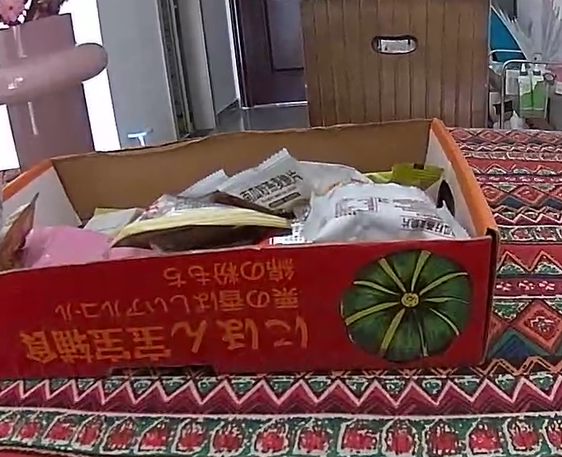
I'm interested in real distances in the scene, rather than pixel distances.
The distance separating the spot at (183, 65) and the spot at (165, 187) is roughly 3552 millimetres.
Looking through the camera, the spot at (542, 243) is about 384 millimetres away.
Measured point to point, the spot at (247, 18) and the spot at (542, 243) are 4704 millimetres apart.
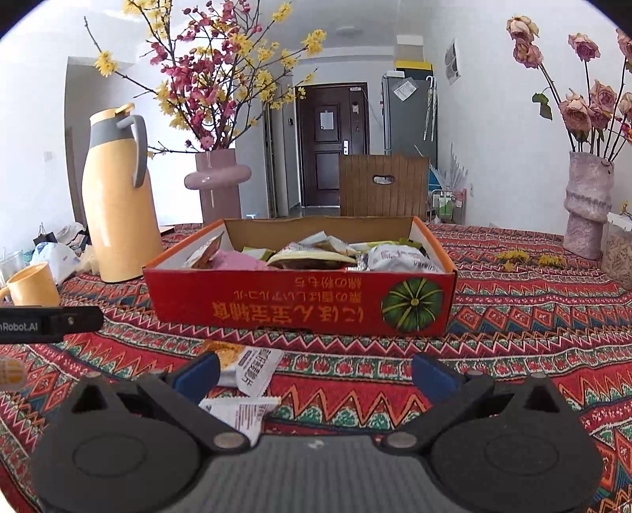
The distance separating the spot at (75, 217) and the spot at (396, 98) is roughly 3490 millimetres.
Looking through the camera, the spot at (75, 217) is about 2141 millimetres away.
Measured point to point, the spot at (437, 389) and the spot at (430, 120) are 3180 millimetres apart.
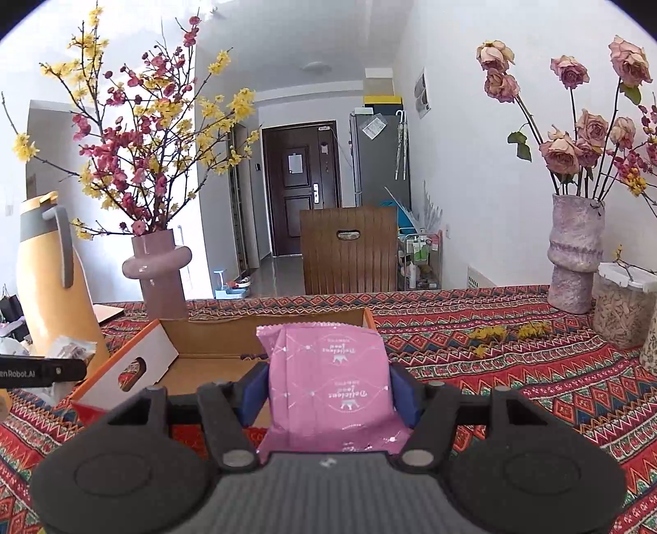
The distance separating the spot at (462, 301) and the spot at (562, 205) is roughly 298 millimetres.
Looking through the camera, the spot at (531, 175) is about 804 millimetres away.
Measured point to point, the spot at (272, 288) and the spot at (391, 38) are 2985 millimetres apart.
